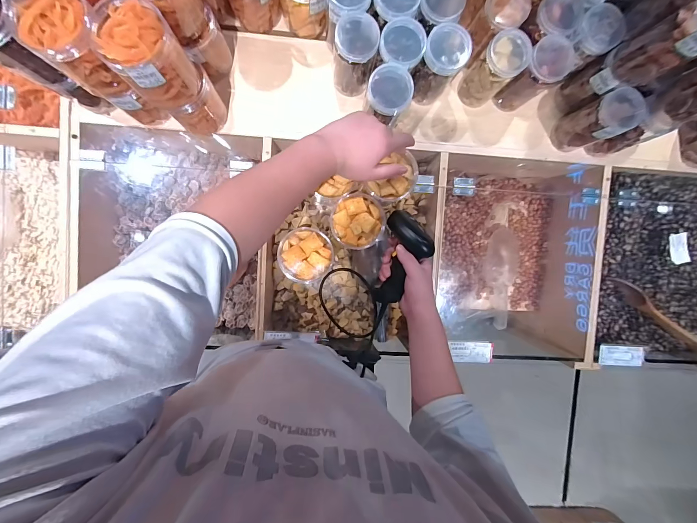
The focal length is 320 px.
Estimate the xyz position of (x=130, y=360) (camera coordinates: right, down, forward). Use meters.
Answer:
(-0.142, 0.065, 0.207)

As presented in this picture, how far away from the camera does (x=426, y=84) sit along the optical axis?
0.524 m

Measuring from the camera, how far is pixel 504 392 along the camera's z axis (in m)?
2.037

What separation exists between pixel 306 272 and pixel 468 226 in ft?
1.472

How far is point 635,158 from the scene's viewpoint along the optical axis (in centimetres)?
62.2

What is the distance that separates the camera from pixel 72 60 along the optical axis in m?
0.382

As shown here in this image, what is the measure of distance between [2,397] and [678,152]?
1.003 metres

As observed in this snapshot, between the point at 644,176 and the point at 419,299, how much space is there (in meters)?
0.578

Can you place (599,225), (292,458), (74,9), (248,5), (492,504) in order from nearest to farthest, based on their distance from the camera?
1. (292,458)
2. (492,504)
3. (74,9)
4. (248,5)
5. (599,225)

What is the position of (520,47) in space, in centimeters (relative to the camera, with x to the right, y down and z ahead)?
(25.8, -32.1, 47.3)

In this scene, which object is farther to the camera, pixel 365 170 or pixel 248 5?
pixel 248 5

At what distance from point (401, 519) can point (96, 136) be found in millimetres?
707

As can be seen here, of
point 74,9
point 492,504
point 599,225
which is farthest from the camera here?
point 599,225

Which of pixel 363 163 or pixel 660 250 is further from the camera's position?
pixel 660 250

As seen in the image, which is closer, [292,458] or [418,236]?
[292,458]

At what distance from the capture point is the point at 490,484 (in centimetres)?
35.8

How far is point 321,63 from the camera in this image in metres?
0.566

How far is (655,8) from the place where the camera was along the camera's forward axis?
44.0 centimetres

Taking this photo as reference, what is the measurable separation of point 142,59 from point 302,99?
270 mm

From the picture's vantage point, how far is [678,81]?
45.6cm

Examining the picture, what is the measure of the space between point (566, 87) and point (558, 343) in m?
0.518

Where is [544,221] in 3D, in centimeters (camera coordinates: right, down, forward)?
(47.3, -9.8, 76.2)

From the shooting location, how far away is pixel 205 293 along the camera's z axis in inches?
10.98
